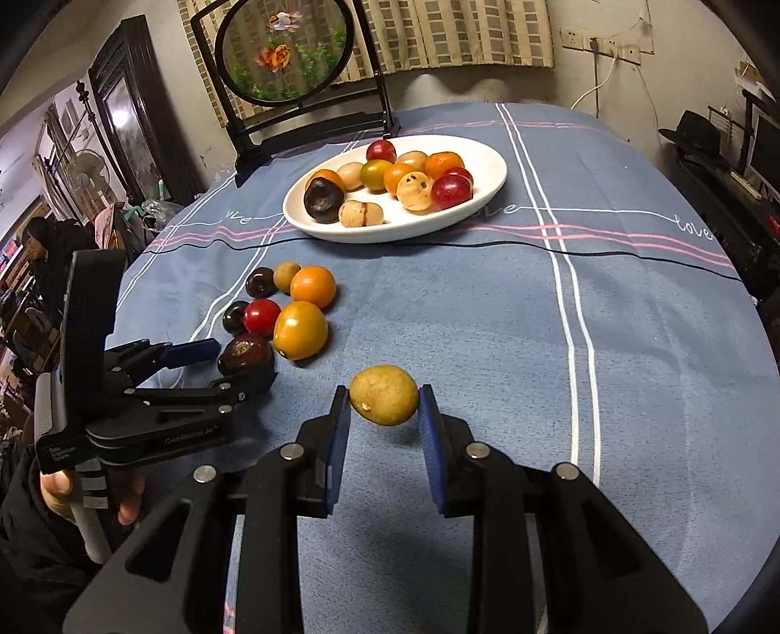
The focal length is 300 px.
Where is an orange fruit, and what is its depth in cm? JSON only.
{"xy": [312, 285], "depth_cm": 21.8}
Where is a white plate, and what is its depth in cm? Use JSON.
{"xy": [483, 161], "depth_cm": 30.4}
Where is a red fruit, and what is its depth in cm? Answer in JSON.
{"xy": [261, 313], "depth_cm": 21.7}
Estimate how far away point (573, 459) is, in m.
0.117
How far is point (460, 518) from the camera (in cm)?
11.8
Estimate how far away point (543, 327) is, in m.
0.173
